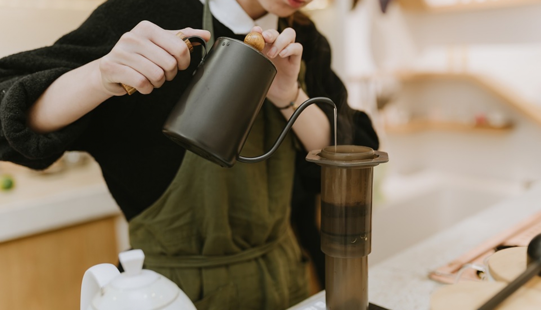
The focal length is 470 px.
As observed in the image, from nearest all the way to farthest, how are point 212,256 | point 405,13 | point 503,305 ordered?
point 503,305
point 212,256
point 405,13

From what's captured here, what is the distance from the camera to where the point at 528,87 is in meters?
2.56

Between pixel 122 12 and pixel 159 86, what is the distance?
11.5 inches

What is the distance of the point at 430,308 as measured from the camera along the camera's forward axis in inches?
25.0

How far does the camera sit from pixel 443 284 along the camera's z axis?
3.14 feet

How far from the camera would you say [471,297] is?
64 centimetres

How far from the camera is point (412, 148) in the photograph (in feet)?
10.1

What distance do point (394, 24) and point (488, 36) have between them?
1.76 feet

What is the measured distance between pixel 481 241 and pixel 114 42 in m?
0.96

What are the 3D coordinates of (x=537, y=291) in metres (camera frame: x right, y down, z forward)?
(0.37, 0.19, 0.65)

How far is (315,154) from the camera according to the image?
0.72 meters

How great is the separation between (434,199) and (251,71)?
95.8 inches

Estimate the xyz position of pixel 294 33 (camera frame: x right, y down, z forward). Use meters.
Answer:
(0.04, -0.19, 0.74)

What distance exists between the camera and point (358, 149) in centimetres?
69

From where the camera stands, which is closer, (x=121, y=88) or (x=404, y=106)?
(x=121, y=88)

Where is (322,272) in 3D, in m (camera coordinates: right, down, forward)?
(0.20, 0.46, 1.85)

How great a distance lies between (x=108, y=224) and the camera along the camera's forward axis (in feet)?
5.27

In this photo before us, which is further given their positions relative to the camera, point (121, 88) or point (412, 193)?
point (412, 193)

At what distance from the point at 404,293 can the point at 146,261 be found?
52cm

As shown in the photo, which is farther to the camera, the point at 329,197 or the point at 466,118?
the point at 466,118

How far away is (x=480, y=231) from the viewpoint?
1.25m

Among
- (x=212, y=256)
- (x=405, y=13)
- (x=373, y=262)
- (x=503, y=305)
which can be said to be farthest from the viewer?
(x=405, y=13)

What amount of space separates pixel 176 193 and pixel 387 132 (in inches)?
86.5
